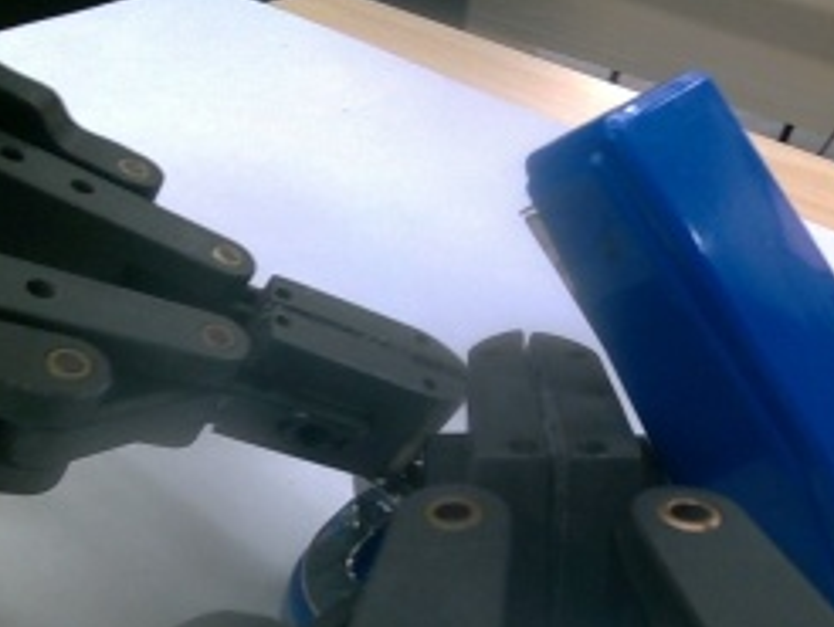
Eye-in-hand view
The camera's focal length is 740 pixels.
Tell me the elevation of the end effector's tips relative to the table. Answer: To bring its tips level with the table, the hand must descend 5.9 centimeters.
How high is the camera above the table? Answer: The lens's height over the table is 14.2 centimeters.
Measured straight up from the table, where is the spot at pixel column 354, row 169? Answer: Relative to the table, the height of the spot at pixel column 354, row 169 is 0.0 centimeters.
